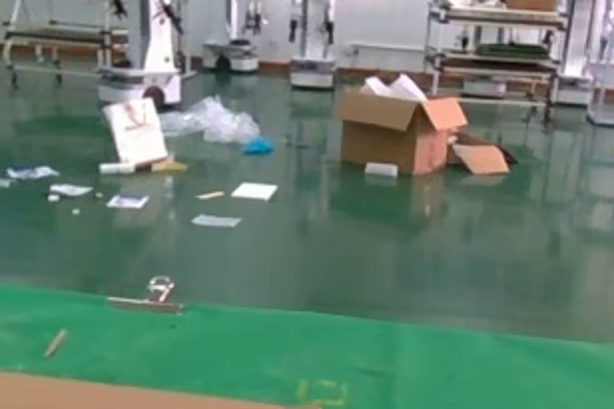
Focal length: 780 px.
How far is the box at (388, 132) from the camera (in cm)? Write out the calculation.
Real span ≈ 55.8 cm
Edges: (343, 129), (447, 138)
Apparent span = sqrt((447 - 343)^2 + (138 - 129)^2) = 104 px
Distance from the camera = focal length * real span / apparent span = 780 * 55.8 / 104 = 418.5 cm
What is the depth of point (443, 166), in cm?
433.1
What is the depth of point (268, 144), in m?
4.437
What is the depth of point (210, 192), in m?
3.702
